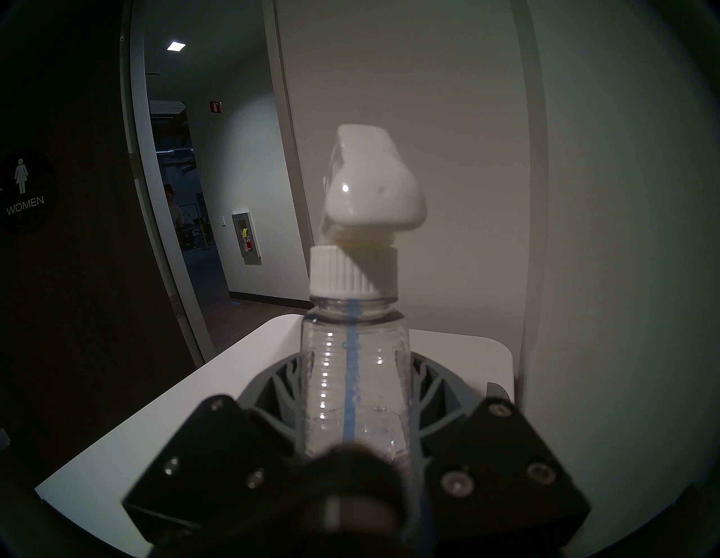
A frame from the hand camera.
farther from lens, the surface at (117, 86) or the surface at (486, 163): the surface at (117, 86)
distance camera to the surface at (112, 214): 0.92 metres
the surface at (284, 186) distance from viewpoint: 2.52 metres
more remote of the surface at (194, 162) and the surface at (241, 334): the surface at (194, 162)
